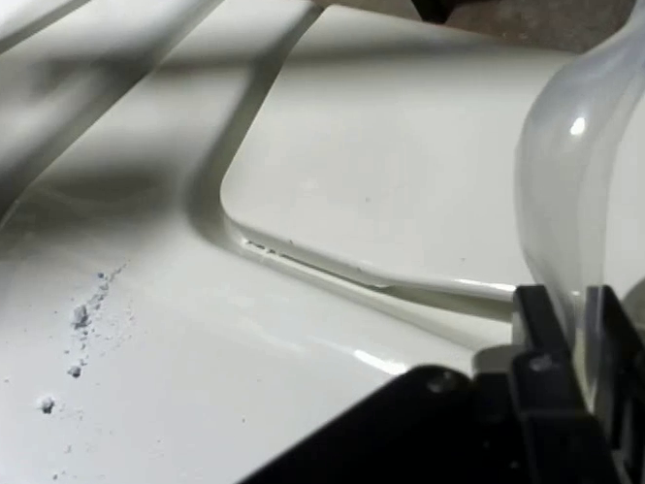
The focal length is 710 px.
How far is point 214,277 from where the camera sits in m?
0.268

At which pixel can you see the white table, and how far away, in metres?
(397,137), 0.277 metres

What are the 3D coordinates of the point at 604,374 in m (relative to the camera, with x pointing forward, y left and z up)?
(0.139, -0.058, -0.027)

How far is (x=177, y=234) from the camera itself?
0.284 metres

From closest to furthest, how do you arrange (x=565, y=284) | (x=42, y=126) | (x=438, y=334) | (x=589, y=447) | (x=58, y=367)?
(x=589, y=447)
(x=565, y=284)
(x=438, y=334)
(x=58, y=367)
(x=42, y=126)

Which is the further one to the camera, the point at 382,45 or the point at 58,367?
the point at 382,45

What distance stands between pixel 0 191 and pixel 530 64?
23.3 cm

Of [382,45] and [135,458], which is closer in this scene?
[135,458]

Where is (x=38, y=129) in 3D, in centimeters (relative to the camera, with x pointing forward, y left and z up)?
(34.8, 12.6, 5.1)

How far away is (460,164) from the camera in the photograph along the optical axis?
0.851ft

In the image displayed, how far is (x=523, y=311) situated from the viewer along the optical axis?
0.152 metres

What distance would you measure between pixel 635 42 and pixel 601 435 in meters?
0.107

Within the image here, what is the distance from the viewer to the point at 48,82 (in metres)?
0.364

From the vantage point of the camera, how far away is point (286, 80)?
1.044ft

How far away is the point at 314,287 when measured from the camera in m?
0.250

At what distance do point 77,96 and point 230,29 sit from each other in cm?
7.6

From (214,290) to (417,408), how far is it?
163 millimetres

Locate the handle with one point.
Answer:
[576, 155]

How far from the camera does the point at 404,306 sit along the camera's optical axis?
24.0 cm
